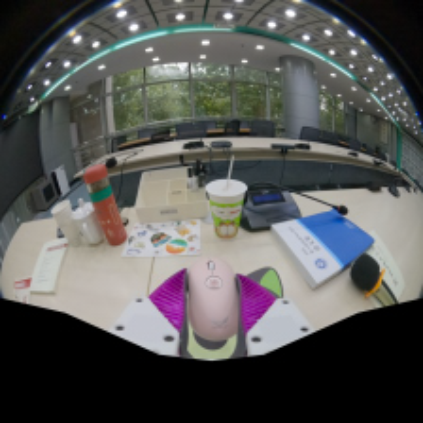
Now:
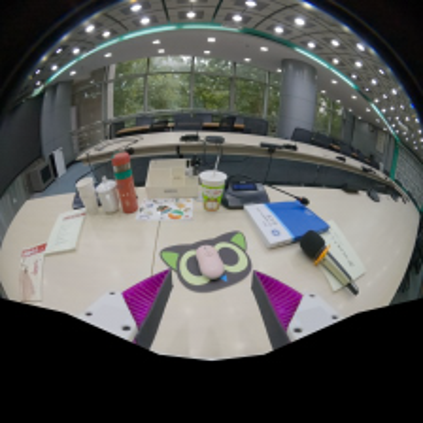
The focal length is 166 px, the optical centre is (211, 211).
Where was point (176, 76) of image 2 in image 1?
[175, 86]
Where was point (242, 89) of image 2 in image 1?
[243, 94]
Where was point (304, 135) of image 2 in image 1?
[312, 133]
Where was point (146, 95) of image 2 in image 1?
[146, 106]
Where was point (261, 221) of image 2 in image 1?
[299, 248]
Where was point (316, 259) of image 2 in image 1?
[369, 291]
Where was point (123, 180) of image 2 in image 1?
[101, 202]
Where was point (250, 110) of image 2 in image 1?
[252, 115]
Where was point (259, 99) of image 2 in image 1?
[260, 102]
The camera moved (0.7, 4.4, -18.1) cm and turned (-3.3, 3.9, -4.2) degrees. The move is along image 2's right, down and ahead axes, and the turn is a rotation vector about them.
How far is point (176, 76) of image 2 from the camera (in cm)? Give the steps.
Same point in image 1: (175, 86)
Lens distortion: too large to triangulate
Depth by eye: about 371.0 cm
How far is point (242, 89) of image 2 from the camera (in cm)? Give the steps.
Same point in image 1: (243, 94)
Lens distortion: too large to triangulate
Depth by eye: about 432.3 cm
